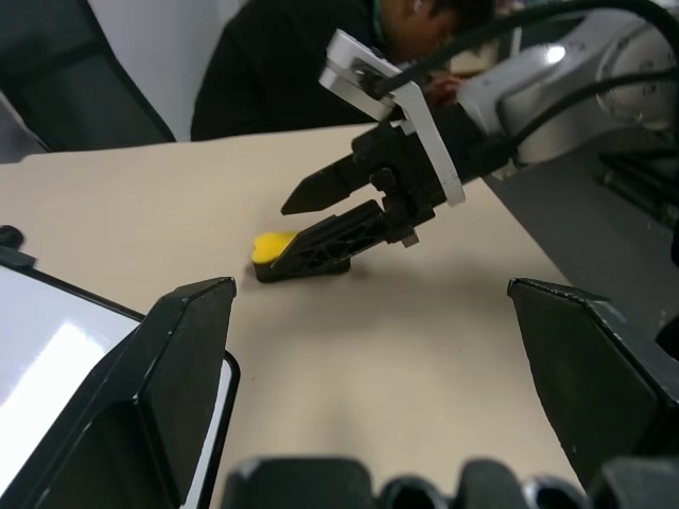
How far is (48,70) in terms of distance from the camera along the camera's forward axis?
2.629 ft

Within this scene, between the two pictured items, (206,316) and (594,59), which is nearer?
(206,316)

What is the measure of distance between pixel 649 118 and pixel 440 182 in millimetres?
116

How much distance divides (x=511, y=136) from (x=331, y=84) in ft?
0.354

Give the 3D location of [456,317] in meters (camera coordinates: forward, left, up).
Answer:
(0.261, -0.073, -0.039)

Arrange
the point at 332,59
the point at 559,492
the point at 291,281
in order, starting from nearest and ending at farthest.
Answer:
the point at 559,492, the point at 332,59, the point at 291,281

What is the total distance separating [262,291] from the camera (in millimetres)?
296

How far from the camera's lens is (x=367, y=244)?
0.259 metres

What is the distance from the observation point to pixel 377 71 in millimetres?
203

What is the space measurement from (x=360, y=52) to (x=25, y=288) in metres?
0.178

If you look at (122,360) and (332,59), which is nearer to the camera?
(122,360)

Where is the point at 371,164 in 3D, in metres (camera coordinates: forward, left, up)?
(0.238, -0.018, 0.051)

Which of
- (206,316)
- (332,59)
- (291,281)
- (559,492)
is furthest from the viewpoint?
(291,281)

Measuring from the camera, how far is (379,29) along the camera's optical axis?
0.840 meters

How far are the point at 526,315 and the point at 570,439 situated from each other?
0.092 ft

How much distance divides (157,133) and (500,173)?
0.806 meters

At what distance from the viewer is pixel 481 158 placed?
0.241m

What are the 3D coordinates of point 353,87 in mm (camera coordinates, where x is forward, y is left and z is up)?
(215, -8, 86)

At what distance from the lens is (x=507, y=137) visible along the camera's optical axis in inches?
9.54

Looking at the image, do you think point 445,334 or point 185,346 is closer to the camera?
point 185,346

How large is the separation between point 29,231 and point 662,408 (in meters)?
0.493

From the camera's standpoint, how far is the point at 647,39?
0.198 metres

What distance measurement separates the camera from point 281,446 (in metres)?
0.205
